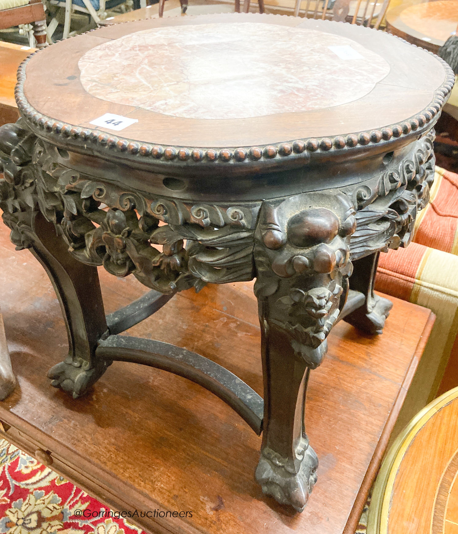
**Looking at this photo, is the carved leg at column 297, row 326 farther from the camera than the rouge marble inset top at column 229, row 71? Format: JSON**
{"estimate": false}

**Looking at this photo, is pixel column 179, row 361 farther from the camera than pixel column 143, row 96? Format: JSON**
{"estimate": true}

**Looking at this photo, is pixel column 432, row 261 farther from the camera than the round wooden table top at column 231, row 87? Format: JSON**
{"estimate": true}

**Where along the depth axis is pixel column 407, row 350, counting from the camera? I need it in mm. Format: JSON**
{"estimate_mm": 1259}

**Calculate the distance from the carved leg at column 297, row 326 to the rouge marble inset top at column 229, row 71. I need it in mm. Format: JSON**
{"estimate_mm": 363}

